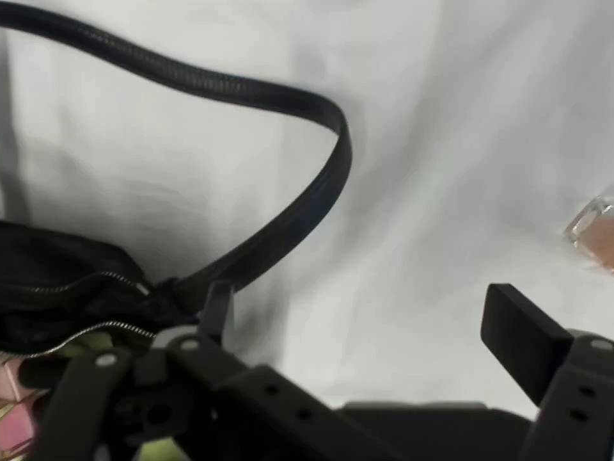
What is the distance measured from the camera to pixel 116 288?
0.241 metres

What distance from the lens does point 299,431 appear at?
0.080 metres

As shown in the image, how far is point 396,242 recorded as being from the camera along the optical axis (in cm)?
27.1

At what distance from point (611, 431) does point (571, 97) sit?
0.200m

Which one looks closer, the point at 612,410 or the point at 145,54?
the point at 612,410

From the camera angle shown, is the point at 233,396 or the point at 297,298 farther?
the point at 297,298

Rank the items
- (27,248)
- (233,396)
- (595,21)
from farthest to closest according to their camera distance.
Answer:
(595,21)
(27,248)
(233,396)

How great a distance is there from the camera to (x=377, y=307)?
0.937 ft

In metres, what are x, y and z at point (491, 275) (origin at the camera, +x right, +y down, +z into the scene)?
(0.104, 0.026, 0.274)

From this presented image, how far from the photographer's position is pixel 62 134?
10.36 inches

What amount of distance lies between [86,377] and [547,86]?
24.0 centimetres

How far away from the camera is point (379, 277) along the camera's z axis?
0.915 ft

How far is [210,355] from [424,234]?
0.184m

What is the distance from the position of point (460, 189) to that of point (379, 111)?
61 mm

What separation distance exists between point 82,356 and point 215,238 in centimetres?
17.6

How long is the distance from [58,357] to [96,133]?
0.129m

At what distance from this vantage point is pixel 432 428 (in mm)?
92

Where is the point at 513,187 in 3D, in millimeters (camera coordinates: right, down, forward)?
(108, -22, 257)

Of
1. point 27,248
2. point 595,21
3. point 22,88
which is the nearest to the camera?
point 27,248

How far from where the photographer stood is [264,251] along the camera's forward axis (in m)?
0.180

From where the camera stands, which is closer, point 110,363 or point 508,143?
point 110,363

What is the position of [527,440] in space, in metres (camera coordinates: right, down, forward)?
(0.036, 0.034, 0.080)

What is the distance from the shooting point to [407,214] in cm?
26.5
